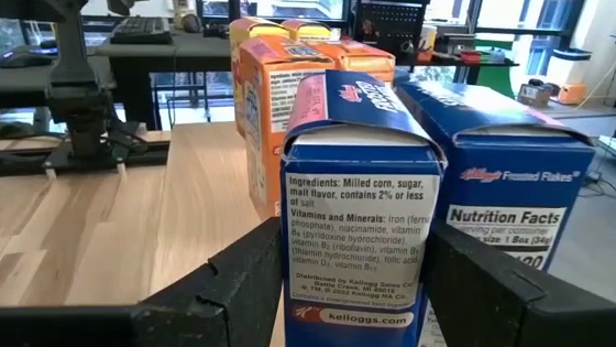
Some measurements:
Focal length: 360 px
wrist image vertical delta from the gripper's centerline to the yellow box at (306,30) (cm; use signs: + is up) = 6.0
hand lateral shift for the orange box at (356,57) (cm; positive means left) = -1.1
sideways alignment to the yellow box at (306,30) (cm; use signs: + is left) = 2.7
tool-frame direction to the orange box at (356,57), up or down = up
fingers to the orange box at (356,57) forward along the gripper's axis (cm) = 13.9
